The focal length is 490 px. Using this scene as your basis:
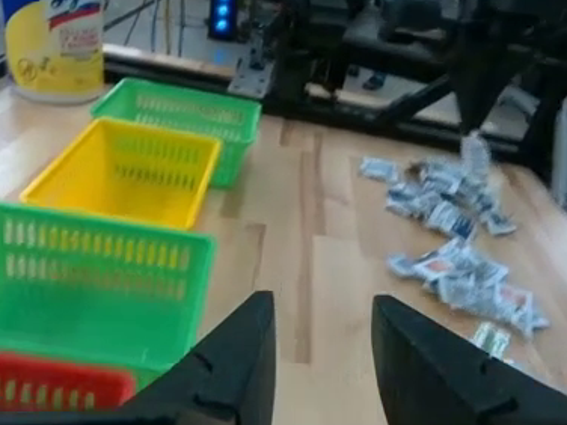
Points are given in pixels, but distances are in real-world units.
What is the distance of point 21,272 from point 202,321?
0.124 m

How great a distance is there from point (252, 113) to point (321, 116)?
0.579ft

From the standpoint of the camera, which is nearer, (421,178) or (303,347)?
(303,347)

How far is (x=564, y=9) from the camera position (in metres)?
0.359

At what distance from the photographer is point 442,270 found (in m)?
0.415

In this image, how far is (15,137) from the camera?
0.497 metres

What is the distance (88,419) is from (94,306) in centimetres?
30.9

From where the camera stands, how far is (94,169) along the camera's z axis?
427 millimetres

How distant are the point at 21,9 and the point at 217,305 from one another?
1.336 feet

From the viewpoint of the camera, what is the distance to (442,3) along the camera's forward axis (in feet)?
1.332

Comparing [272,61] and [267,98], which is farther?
[272,61]

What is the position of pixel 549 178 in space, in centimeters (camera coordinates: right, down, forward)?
(36.5, -4.6, 66.8)

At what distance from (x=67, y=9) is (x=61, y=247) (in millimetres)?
339

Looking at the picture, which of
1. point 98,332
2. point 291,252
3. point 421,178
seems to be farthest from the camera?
point 421,178

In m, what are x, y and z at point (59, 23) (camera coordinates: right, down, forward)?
(-0.244, -0.206, 0.537)

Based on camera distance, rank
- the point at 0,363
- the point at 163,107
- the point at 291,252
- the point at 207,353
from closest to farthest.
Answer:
1. the point at 207,353
2. the point at 0,363
3. the point at 291,252
4. the point at 163,107

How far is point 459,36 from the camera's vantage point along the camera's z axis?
40.5cm

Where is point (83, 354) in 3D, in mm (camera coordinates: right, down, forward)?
(-91, 65, 220)

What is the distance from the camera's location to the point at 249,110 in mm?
543

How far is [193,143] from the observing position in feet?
1.460

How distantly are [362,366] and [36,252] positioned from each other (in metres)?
0.227

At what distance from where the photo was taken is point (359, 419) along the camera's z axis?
0.939ft

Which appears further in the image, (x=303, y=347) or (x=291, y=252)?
(x=291, y=252)
